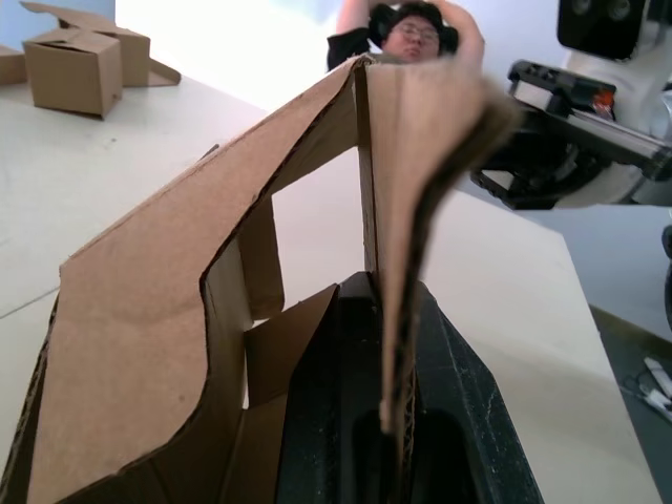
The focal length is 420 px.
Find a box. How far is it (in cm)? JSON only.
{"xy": [74, 63], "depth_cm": 41.7}
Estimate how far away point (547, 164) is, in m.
0.188
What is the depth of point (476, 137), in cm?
5.2
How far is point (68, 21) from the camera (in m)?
0.506
